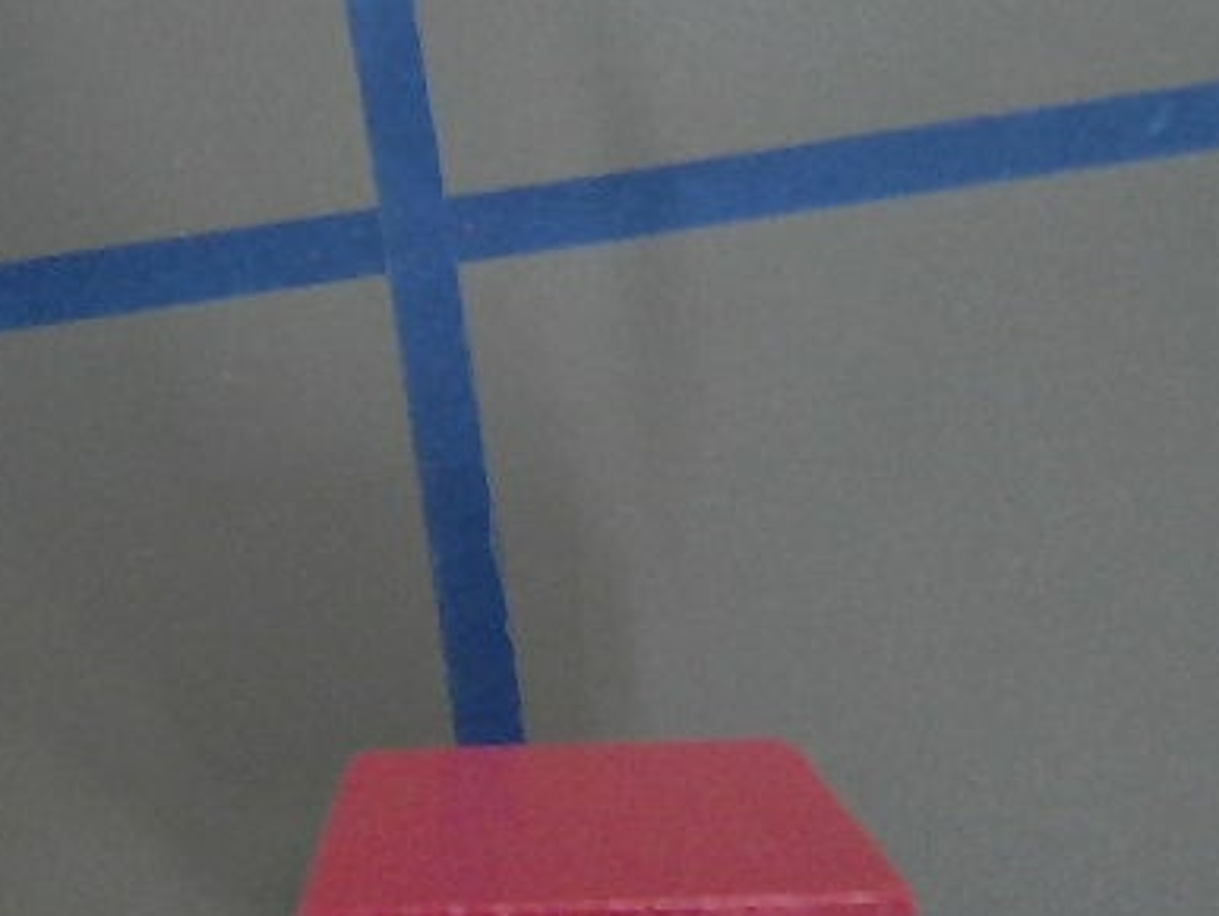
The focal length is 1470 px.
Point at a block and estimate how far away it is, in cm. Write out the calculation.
Position in the image: (614, 898)
Endpoints: (304, 900), (911, 900)
Apparent size = 911 − 304 = 607 px
Real size ≈ 5.0 cm
Depth = focal length × real size ÷ apparent size = 1470 × 5.0 ÷ 607 = 12.1 cm
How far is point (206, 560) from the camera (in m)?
0.209
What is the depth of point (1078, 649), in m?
0.208
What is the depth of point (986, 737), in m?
0.207
